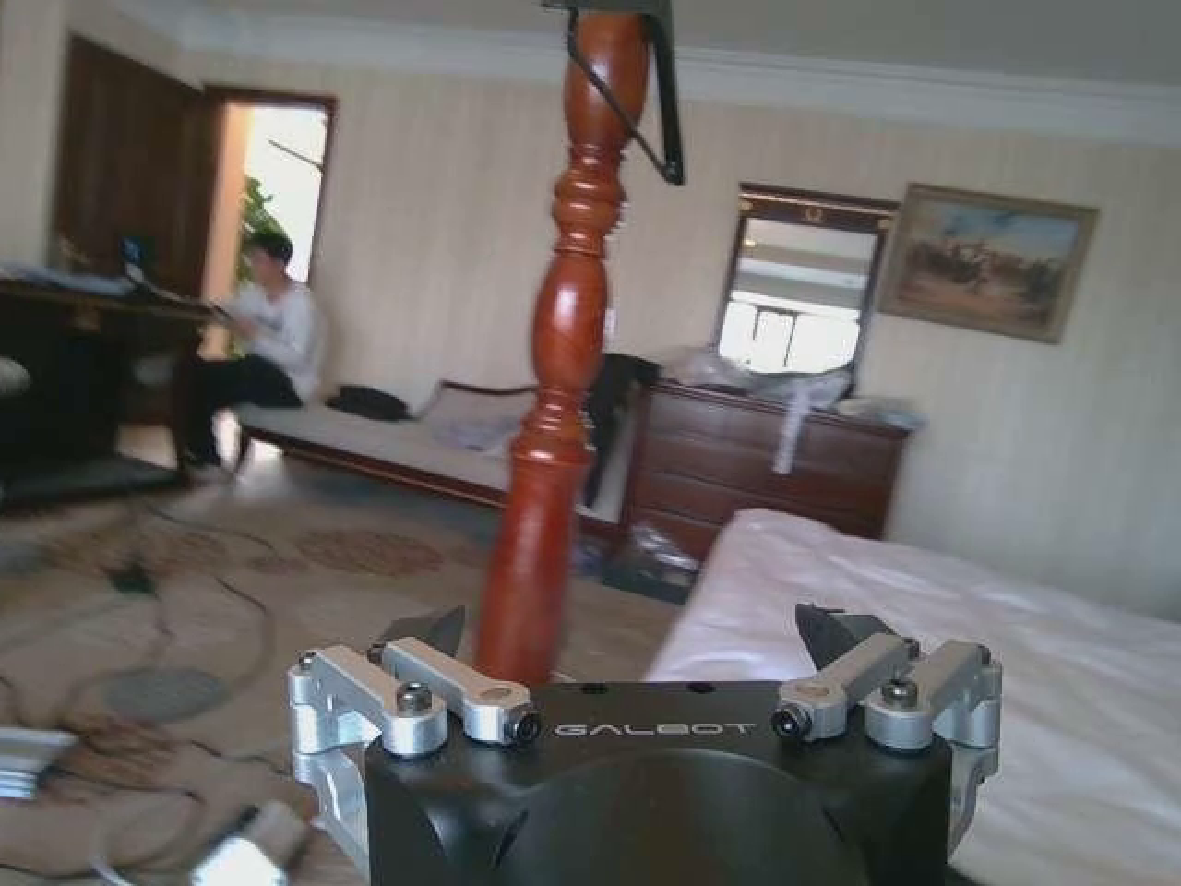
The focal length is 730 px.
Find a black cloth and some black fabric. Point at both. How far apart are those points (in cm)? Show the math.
Black cloth: at (251, 379), depth: about 345.0 cm
Black fabric: at (375, 405), depth: about 395.7 cm
Difference across the image: about 45.0 cm
Depth difference = 395.7 - 345.0 = 50.7 cm
Straight-line distance = sqrt(difference across the image^2 + depth difference^2) = sqrt(45.0^2 + 50.7^2) = 67.8 cm
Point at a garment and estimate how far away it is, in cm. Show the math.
Location: (288, 340)
Edges: (261, 288), (314, 389)
Size in pixels = sqrt((314 - 261)^2 + (389 - 288)^2) = 114 px
True size: about 55.5 cm
Depth = focal length * true size / size in pixels = 730 * 55.5 / 114 = 355.4 cm
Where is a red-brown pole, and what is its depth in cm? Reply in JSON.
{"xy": [550, 456], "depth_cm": 73.6}
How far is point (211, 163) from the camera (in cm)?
446.8
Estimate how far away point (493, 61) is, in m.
3.924
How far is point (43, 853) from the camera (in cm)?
114.6
